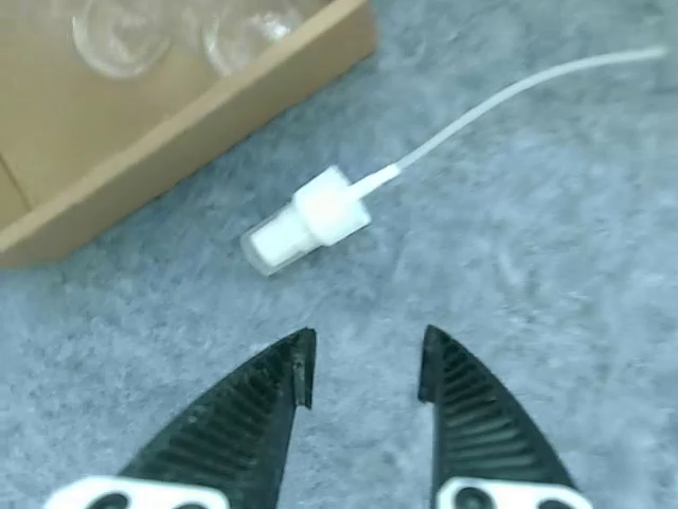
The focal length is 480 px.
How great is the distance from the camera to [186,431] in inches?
3.33

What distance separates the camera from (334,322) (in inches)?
7.02

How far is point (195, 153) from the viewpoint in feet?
0.53

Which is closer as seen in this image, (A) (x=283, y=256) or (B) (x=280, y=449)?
(B) (x=280, y=449)

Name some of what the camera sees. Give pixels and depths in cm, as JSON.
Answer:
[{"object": "carpet", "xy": [551, 276], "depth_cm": 16.6}]

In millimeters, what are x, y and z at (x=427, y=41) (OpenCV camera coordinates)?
(27, -76, 170)

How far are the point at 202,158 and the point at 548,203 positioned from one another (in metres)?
0.12

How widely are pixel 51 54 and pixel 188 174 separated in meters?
0.08

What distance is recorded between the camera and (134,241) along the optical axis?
18.9 cm

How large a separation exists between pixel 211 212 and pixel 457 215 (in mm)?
93

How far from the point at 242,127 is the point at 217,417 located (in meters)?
0.10

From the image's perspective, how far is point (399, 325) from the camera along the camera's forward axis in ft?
0.57

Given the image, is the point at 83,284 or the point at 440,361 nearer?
the point at 440,361

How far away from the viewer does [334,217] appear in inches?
6.24

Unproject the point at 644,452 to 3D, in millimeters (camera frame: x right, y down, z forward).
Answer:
(100, 67, 163)

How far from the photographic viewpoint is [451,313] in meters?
0.17

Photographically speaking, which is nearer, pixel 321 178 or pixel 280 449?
pixel 280 449

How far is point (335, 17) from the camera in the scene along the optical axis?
0.434 feet
